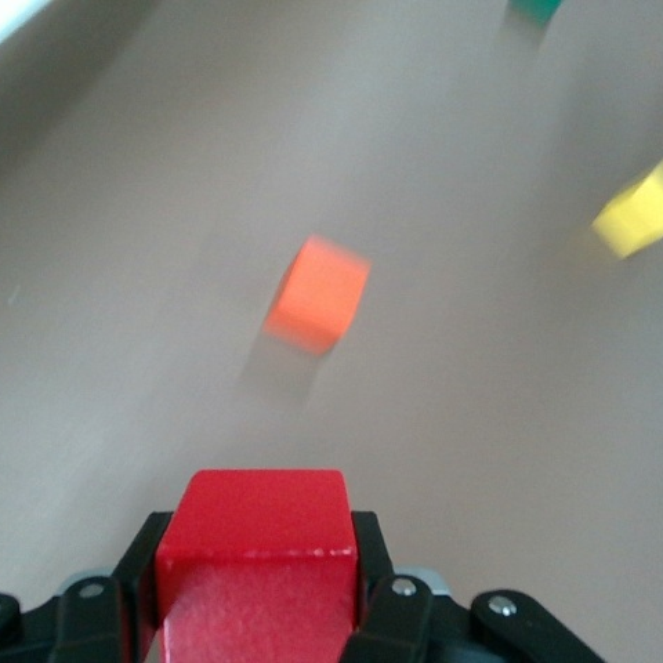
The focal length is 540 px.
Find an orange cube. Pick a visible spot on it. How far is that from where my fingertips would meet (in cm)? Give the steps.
Where the fingertips would meet: at (260, 539), depth ≈ 16.4 cm
Orange cube: at (322, 286), depth ≈ 36.9 cm
Ahead = object depth - fingertip depth = 36.9 - 16.4 = 20.5 cm
Right of the fingertips ≈ 3.0 cm
Down from the fingertips ≈ -9.7 cm
Total distance = √(ahead² + right² + down²) = √(20.5² + 3.0² + (-9.7)²) = 22.9 cm
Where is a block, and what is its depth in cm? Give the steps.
Pixel: (257, 551)
Edges: (156, 566), (355, 566)
Size in pixels = 355 - 156 = 199 px
Real size ≈ 4.7 cm
Depth = focal length × real size / size in pixels = 540 × 4.7 / 199 = 12.8 cm
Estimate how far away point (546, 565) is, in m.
0.402
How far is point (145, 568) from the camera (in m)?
0.129
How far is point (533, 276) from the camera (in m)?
0.492
